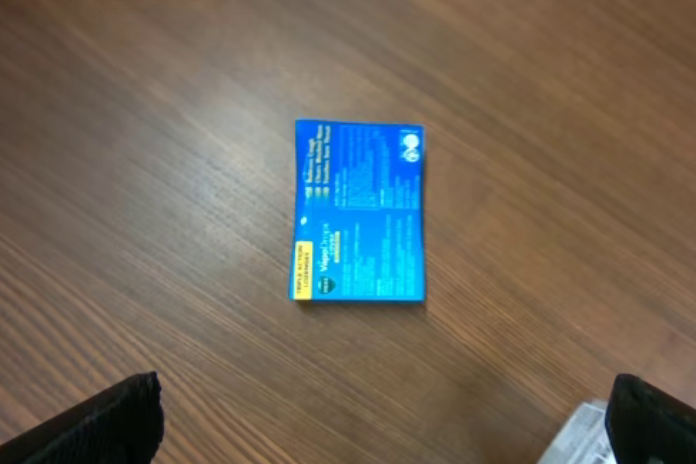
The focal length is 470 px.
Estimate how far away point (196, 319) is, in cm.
29.3
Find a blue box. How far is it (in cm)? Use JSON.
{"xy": [360, 230], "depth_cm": 28.2}
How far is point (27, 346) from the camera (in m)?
0.280
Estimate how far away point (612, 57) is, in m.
0.356
